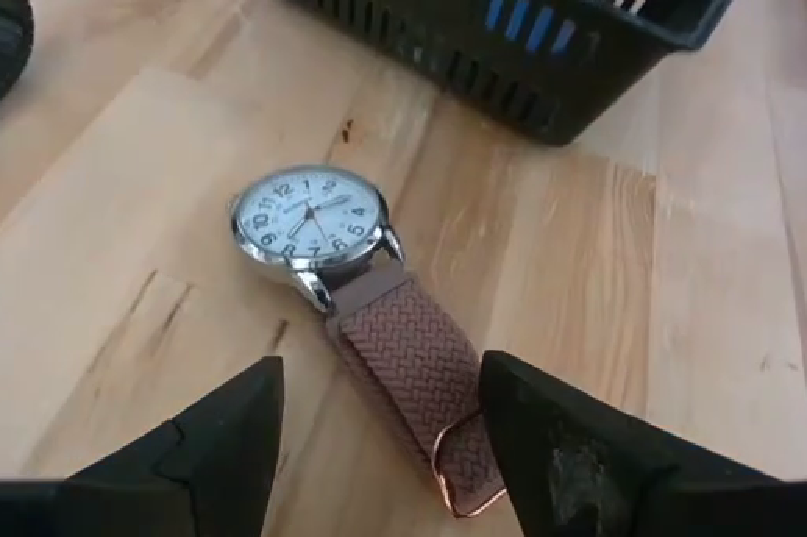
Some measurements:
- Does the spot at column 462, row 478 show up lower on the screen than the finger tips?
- yes
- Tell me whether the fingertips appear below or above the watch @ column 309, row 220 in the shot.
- below
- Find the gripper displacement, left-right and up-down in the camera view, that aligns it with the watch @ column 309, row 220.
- 2 centimetres to the left, 3 centimetres up
